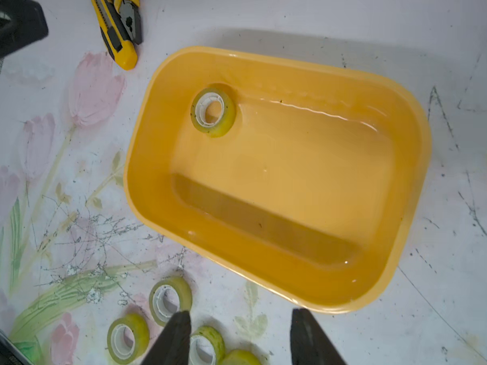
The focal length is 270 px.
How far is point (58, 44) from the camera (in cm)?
43.7
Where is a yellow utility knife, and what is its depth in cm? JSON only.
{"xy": [117, 38], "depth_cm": 35.8}
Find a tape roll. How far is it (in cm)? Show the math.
Location: (127, 332)
Edges: (108, 348), (147, 329)
Apparent span = sqrt((147 - 108)^2 + (348 - 329)^2) = 43 px
Physical span ≈ 5.1 cm
Distance from the camera = focal length * physical span / apparent span = 270 * 5.1 / 43 = 32.0 cm
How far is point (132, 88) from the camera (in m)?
0.37
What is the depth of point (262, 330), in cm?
26.6
